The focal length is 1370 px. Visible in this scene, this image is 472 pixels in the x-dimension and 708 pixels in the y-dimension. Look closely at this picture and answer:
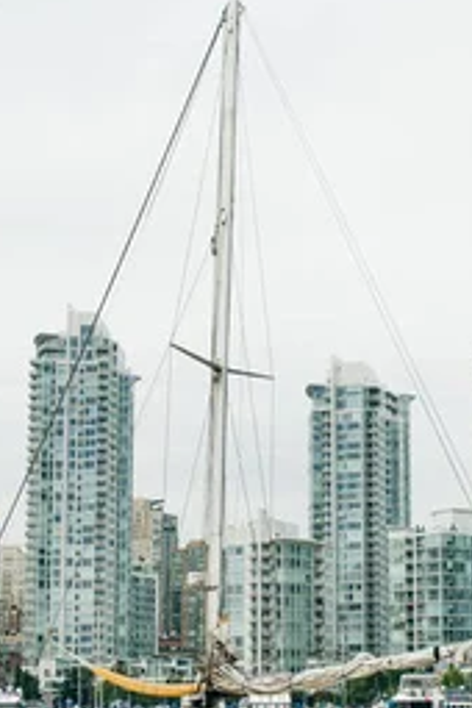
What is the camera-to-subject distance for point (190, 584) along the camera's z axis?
4097 cm

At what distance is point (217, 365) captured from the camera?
4141cm

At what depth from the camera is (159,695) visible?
3984cm

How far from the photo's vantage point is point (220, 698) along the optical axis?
4004 cm

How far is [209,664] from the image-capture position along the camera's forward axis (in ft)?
130

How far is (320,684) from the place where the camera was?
131 feet

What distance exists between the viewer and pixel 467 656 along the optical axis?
42.7 m

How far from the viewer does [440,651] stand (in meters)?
41.1
